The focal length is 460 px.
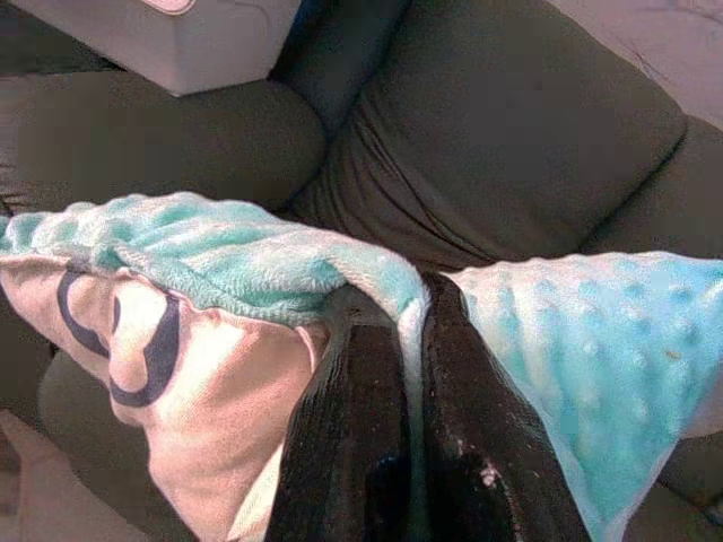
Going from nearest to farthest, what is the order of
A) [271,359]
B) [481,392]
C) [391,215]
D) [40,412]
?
[481,392] → [271,359] → [40,412] → [391,215]

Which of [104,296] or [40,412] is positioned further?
[40,412]

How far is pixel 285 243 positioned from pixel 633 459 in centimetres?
10.9

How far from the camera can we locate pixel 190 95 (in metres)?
0.66

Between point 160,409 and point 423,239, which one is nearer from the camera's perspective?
point 160,409

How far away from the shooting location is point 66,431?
1.651 ft

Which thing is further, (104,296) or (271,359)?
(104,296)

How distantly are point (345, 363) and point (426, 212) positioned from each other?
785mm

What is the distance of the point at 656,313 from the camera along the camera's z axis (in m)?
0.13

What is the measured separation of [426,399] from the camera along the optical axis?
6.8cm

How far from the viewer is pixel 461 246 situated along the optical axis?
2.791ft

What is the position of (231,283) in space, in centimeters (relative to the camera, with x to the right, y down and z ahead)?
(-3.4, 0.3, 11.6)

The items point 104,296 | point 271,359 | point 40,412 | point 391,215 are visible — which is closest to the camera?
point 271,359

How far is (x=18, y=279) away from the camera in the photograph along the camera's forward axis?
175 millimetres

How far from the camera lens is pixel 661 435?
0.13 metres

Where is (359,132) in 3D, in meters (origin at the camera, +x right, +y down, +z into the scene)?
(-0.008, -0.255, 0.842)

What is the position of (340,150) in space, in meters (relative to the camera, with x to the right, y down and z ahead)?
(-0.044, -0.225, 0.853)

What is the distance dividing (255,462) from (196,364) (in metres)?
0.03

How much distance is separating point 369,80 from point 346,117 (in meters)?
0.08

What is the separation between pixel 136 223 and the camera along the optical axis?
0.16 metres

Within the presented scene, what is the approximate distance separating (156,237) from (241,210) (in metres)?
0.03

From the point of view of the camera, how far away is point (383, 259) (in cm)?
9.4

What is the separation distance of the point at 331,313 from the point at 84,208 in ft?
0.49
